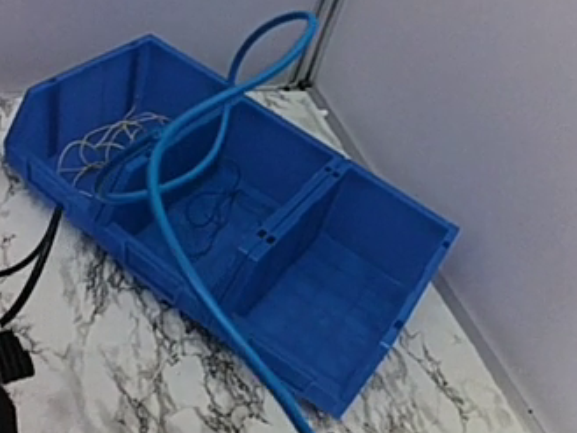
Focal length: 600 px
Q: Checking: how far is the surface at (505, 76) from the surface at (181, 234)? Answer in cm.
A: Best guess: 41.0 centimeters.
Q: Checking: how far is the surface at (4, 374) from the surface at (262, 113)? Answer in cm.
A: Best guess: 50.6 centimeters.
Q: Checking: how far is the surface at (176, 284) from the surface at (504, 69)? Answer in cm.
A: Best guess: 42.8 centimeters.
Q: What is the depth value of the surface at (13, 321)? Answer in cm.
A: I'd estimate 54.2 centimeters.
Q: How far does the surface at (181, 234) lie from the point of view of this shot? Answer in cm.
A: Close to 68.1 centimeters.
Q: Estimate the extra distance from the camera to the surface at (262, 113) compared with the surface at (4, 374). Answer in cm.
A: Around 45.8 centimeters, I think.
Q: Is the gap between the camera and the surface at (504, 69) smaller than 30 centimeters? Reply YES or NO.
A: NO
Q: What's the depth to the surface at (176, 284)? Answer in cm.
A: Somewhere near 57.0 centimeters.
